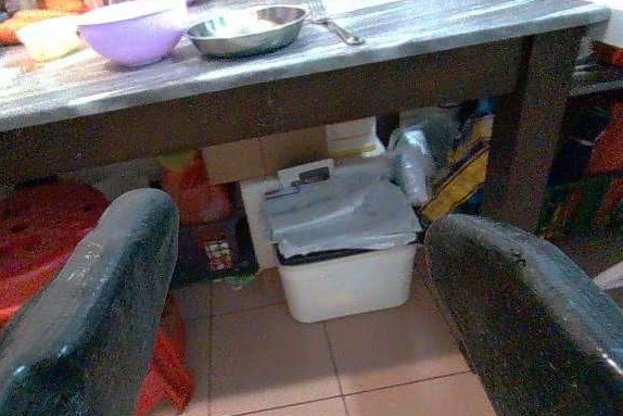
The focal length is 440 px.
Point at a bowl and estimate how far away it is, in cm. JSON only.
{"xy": [135, 33], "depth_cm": 50.9}
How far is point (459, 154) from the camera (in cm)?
96.8
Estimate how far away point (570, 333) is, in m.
0.062
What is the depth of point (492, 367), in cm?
8.1
